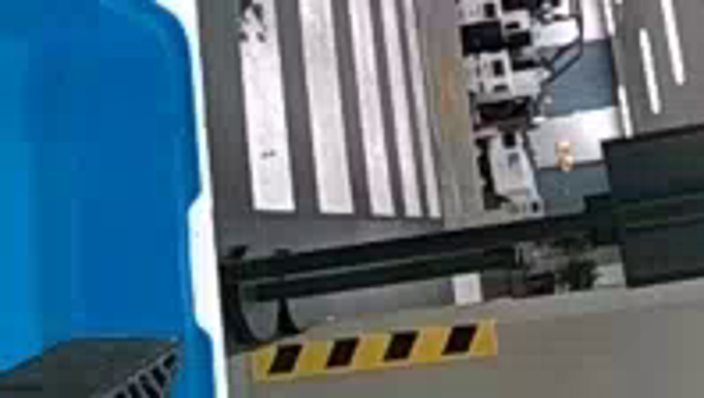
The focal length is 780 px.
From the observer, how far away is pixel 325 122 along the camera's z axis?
3749mm

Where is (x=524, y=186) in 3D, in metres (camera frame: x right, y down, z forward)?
(1.846, -0.132, 8.124)

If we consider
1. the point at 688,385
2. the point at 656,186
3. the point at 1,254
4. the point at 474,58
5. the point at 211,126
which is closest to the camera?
the point at 1,254

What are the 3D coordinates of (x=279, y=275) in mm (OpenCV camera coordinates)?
(-155, 167, 1810)

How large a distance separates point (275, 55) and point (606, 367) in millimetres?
1773

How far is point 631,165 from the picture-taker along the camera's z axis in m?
1.67

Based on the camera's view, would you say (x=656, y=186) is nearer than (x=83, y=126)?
No

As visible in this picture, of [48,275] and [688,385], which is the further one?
[688,385]

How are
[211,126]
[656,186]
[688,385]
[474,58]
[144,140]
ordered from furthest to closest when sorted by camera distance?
[474,58], [211,126], [688,385], [656,186], [144,140]

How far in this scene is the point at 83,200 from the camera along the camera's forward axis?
19.99 inches

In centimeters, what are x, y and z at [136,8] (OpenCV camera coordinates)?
(-12.8, -11.5, 47.7)

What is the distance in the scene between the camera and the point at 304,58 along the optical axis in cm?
352.7

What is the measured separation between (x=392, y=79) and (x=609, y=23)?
11.175 feet

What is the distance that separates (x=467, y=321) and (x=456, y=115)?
17.332 feet

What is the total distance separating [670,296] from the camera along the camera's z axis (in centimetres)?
235.0

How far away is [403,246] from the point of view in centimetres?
173.1

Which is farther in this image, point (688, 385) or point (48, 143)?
point (688, 385)

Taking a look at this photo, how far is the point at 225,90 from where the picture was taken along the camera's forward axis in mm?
2667

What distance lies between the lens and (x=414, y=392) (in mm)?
2464

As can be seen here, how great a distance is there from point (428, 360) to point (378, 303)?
1828 millimetres

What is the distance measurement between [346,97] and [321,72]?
41.9 centimetres

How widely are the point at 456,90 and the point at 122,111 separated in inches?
285.58

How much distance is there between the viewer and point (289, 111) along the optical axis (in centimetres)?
327.6
